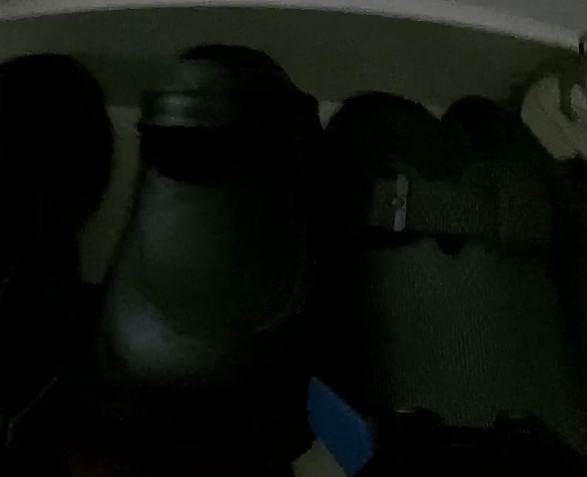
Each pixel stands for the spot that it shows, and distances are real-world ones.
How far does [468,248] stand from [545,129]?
0.691 feet

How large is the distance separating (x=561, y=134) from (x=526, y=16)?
107 millimetres

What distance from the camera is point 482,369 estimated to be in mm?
194

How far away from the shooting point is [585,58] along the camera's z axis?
345 mm

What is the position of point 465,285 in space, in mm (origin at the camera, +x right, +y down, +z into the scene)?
(73, 19, 208)

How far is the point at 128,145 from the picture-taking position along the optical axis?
283mm

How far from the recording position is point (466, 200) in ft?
0.716

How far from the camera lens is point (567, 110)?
1.178 feet

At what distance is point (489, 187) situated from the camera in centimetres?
22.0

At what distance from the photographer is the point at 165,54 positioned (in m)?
0.263

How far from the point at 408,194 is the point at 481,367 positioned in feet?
0.261

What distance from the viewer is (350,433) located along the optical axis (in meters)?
0.104

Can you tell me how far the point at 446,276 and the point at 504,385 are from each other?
5.2 cm

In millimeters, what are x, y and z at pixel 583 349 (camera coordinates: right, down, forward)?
(140, 50, 212)

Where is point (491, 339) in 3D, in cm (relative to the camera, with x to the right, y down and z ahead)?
(8.3, 4.0, 20.0)

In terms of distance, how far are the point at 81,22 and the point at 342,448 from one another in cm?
22.9

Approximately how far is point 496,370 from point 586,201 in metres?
0.111

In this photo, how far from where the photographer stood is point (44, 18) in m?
0.217
